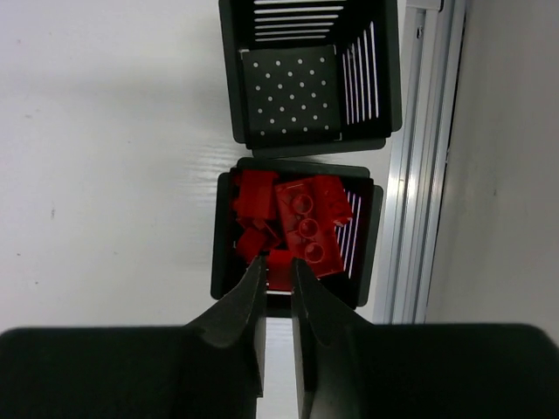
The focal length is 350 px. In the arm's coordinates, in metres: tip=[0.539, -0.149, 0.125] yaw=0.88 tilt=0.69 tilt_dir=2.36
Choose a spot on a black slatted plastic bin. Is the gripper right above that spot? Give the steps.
Black slatted plastic bin: at (355, 237)
Going straight down, the gripper lands at: (279, 263)
Error right in the picture ~ 0.048 m
Error up in the picture ~ -0.002 m
Picture right, in the arm's axes = (cos(yaw), sin(yaw)) = (cos(0.88), sin(0.88)) = (0.637, 0.771)
Picture up, in the arm's axes = (-sin(yaw), cos(yaw)) = (-0.771, 0.637)
Move = error right * picture right + error up * picture up = 0.048 * (0.637, 0.771) + (-0.002) * (-0.771, 0.637) = (0.032, 0.036) m
Goal = tip + move = (0.539, -0.149) + (0.032, 0.036) = (0.571, -0.113) m
Distance to move = sqrt(0.032**2 + 0.036**2) = 0.048 m
Lined up (within 0.02 m)? 0.048 >= 0.02, so no
